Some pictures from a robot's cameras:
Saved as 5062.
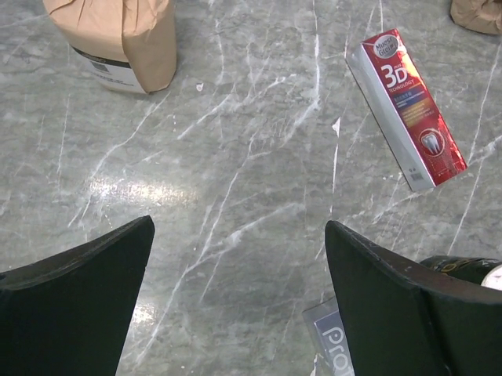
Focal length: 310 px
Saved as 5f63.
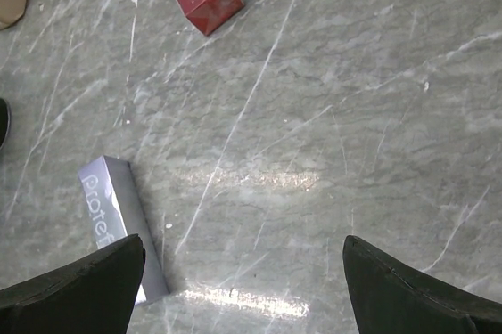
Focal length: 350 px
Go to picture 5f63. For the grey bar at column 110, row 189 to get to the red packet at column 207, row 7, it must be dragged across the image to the right.
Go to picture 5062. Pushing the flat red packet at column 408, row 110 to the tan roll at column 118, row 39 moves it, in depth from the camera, closer
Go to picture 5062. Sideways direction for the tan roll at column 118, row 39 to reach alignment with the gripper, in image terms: right.
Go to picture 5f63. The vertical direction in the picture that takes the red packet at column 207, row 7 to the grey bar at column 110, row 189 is down.
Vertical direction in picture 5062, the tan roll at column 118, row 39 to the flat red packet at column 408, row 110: down.
